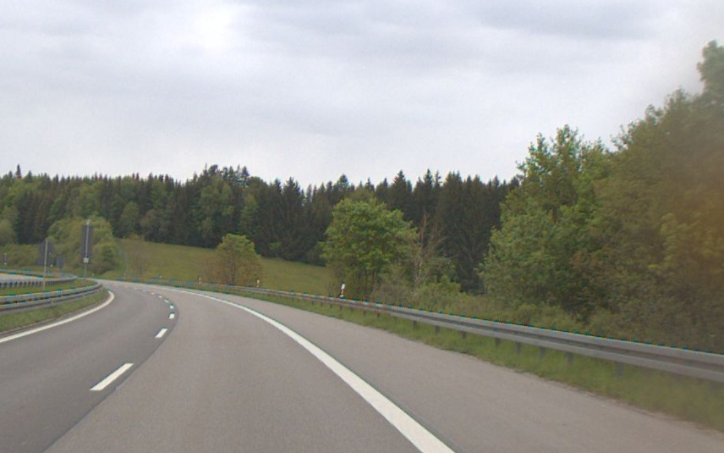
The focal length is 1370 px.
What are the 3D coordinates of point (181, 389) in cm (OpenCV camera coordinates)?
(-258, 223, 1939)

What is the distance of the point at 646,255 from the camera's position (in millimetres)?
41566

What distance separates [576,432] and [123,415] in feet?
16.7

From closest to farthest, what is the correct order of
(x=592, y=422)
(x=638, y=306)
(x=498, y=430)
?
(x=498, y=430), (x=592, y=422), (x=638, y=306)

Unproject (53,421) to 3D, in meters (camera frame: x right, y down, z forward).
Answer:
(-3.38, 2.03, 14.77)

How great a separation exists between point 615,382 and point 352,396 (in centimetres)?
385

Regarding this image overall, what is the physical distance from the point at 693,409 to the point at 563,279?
3268 centimetres

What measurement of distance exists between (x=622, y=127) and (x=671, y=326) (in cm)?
1111

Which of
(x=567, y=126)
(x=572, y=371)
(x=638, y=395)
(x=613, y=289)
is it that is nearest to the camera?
(x=638, y=395)

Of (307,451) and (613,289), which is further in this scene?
(613,289)

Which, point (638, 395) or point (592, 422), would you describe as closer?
point (592, 422)

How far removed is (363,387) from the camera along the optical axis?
20255mm

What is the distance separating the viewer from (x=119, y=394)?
1846 centimetres

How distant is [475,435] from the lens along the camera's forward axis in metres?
14.0

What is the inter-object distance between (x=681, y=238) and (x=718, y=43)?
16.4 feet

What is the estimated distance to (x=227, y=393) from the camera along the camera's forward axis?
18719 mm

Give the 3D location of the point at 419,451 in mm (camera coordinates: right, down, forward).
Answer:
(526, 1958, 12467)

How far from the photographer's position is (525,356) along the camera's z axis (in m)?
26.3

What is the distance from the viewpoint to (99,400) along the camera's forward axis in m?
17.7

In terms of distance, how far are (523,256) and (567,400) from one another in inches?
1230

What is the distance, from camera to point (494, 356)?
27.8 m

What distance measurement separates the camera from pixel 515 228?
50719 mm

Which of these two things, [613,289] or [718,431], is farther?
[613,289]
